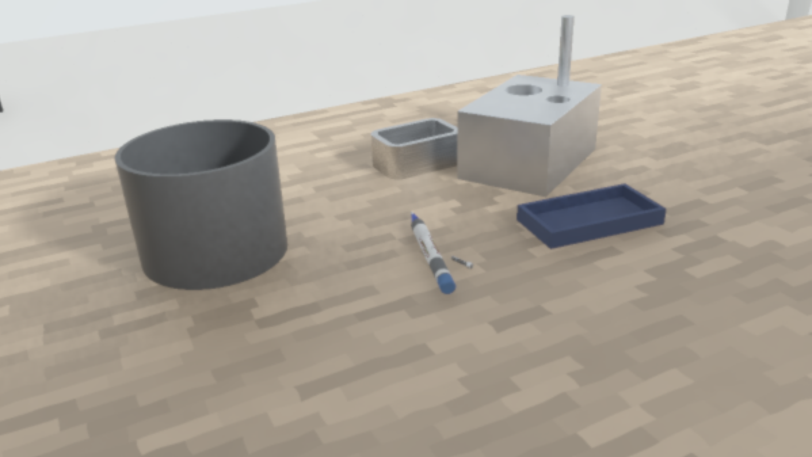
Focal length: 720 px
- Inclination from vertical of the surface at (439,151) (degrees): 0 degrees
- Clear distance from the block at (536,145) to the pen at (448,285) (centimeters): 8 cm
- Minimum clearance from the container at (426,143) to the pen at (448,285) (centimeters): 8 cm
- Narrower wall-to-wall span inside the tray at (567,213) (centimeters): 4 cm
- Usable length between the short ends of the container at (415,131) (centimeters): 6 cm
